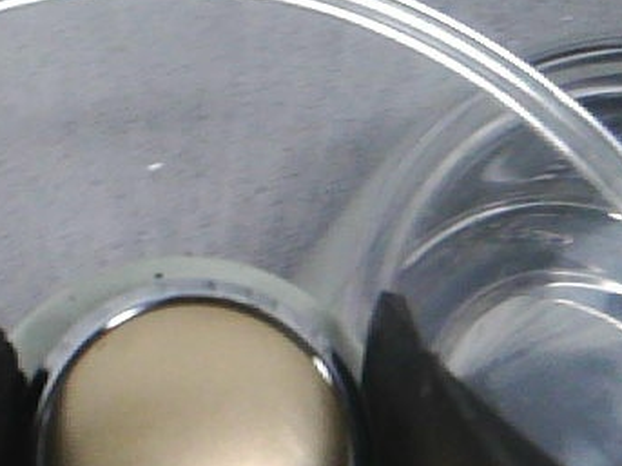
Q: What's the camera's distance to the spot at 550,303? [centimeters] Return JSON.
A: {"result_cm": 37.6}
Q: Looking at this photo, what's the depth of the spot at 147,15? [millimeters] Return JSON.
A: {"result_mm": 426}
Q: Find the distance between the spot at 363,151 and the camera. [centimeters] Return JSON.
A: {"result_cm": 42.0}
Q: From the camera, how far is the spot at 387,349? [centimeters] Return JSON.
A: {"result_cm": 11.7}
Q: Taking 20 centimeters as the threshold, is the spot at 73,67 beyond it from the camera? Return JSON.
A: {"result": true}
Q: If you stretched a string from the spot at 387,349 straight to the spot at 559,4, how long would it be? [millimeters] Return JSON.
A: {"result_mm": 400}
